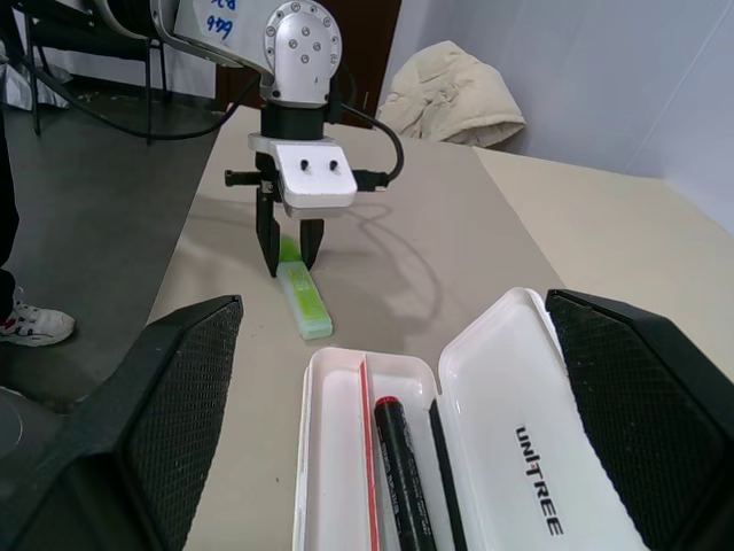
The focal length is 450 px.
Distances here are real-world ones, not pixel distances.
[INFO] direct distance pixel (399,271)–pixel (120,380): 382 mm
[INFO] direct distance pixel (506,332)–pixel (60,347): 1207 mm
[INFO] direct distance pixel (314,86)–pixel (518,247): 311 mm
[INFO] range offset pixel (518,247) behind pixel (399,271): 78 mm
